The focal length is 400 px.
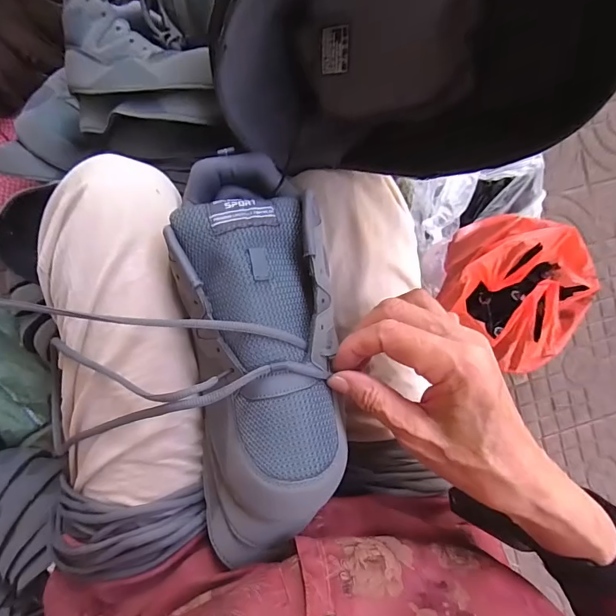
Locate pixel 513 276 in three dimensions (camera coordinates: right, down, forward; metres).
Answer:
(0.321, -0.042, 0.705)

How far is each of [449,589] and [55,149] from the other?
532 millimetres

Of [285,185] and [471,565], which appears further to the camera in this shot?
[285,185]

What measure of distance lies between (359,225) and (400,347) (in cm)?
12.1

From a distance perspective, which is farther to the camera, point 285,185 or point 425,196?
point 425,196

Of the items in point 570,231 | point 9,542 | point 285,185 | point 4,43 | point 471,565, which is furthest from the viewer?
point 570,231

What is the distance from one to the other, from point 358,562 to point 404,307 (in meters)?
0.15

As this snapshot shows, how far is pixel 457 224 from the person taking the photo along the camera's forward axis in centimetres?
75.4

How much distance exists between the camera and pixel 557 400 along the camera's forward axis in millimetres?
893

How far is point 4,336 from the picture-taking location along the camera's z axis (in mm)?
595

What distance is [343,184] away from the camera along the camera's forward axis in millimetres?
321

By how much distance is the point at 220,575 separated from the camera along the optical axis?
244 millimetres

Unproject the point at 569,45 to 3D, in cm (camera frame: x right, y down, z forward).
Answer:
(11.9, -12.0, 22.2)

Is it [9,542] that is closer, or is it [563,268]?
[9,542]

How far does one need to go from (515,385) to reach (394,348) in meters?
0.74

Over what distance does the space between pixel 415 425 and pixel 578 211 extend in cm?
91.0

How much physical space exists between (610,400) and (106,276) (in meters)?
1.05

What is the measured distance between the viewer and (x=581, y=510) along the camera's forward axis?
22.5 centimetres

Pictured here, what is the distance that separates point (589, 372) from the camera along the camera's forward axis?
0.92 metres

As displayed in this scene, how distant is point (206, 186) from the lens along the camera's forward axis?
29.8cm

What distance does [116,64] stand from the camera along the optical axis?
1.224ft

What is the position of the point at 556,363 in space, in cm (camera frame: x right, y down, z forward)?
(50.7, 12.6, 90.3)

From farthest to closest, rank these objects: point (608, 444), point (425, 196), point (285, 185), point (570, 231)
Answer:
point (608, 444), point (425, 196), point (570, 231), point (285, 185)
